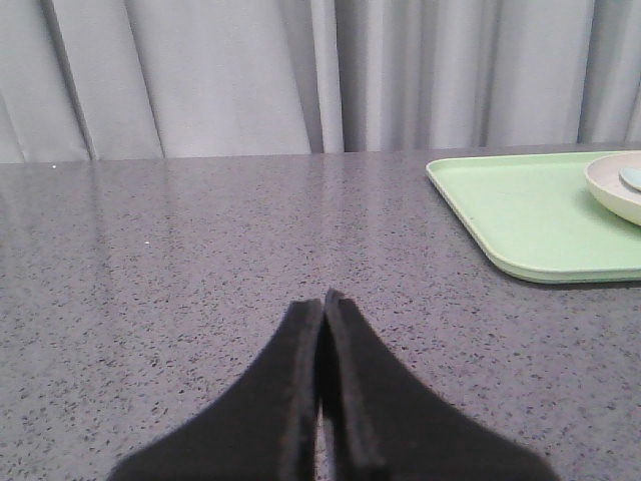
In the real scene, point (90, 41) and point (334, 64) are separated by 28.8 centimetres, point to point.
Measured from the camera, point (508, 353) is 24.9 centimetres away.
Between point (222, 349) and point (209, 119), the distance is 42.4 centimetres.
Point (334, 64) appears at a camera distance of 60.6 centimetres.
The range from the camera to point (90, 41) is 58.1 centimetres.
